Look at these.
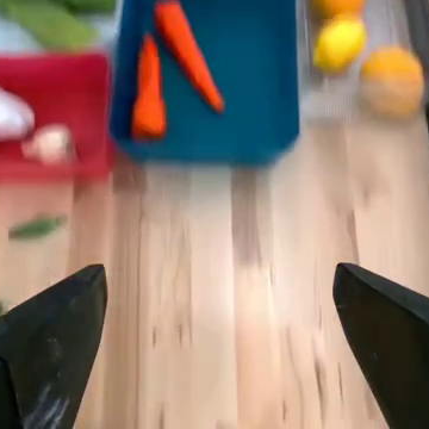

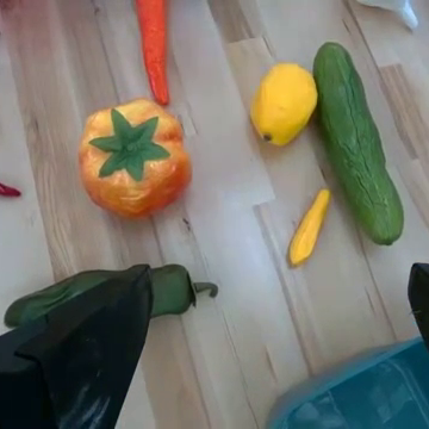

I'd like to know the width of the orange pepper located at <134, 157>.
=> 0.066 metres
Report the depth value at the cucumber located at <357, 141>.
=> 0.291 metres
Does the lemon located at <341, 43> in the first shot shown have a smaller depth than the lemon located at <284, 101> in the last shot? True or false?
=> false
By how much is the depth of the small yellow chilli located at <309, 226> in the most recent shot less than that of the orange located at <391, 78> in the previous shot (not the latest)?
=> 0.109 metres
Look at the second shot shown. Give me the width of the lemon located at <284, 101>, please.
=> 0.045 metres
